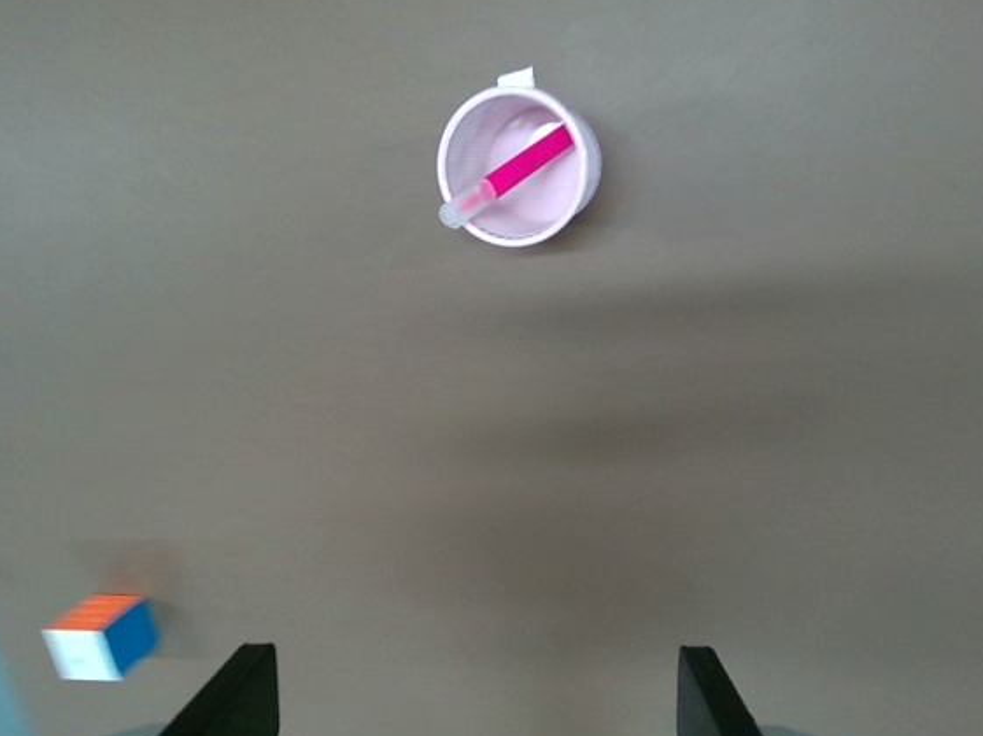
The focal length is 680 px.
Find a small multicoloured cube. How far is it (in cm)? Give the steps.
Location: (104, 635)
Edges: (100, 594), (100, 680)
Span in pixels = 680 − 594 = 86 px
Real span ≈ 8.5 cm
Distance = focal length × real span / span in pixels = 680 × 8.5 / 86 = 67.2 cm
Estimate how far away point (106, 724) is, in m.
0.780
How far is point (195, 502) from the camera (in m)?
0.642
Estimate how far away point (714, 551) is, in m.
0.555
